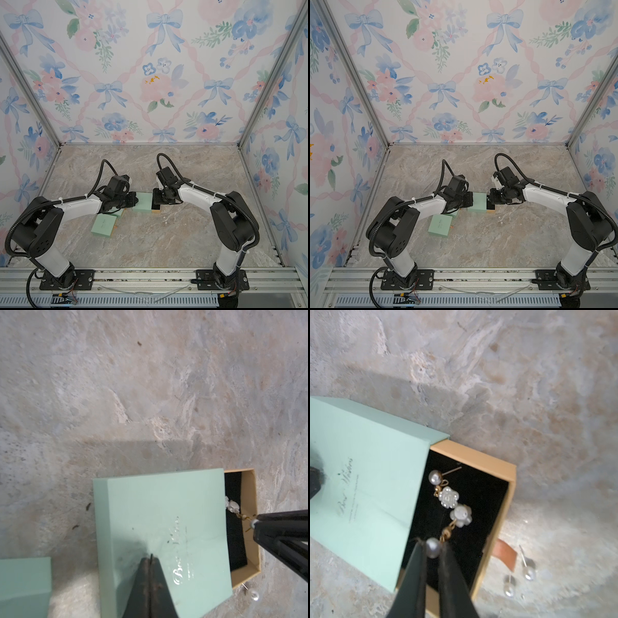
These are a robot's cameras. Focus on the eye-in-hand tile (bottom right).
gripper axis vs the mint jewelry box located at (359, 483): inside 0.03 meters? No
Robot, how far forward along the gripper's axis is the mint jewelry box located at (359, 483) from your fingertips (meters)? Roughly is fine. About 0.04 meters, forward only.
